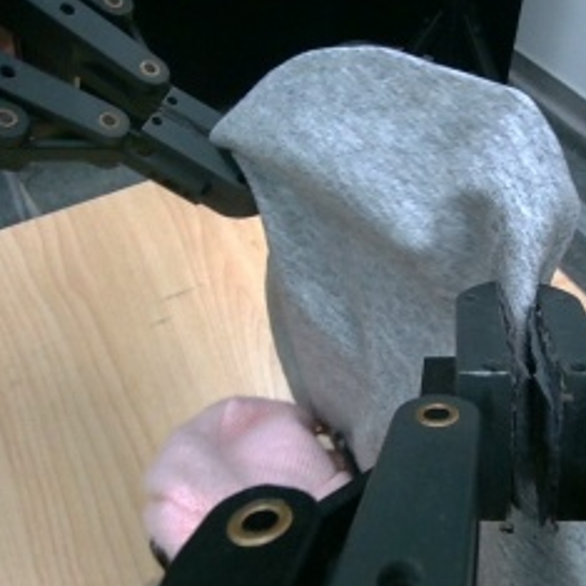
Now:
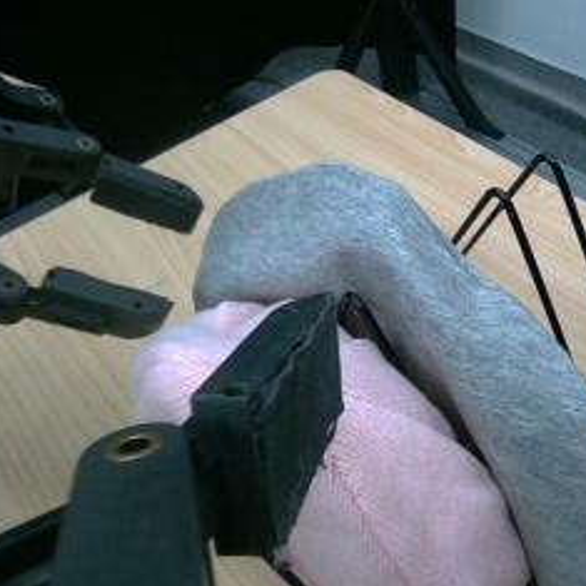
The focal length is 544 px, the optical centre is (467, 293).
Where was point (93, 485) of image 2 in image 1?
on the gripper
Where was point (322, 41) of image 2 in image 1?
[383, 39]
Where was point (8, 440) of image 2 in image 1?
[18, 420]
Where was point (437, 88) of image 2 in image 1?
hidden
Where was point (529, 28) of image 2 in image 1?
[585, 68]
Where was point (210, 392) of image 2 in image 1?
on the gripper
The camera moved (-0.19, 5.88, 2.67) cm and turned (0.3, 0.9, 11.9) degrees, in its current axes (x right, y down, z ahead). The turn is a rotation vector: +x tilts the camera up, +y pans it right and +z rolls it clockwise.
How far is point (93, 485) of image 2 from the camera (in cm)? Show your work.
Same point in image 1: it moves with the camera, so can't triangulate
Depth: about 5.6 cm
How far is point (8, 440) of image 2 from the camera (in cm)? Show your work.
Same point in image 1: (18, 420)
Lens distortion: too large to triangulate
Depth: about 33.2 cm
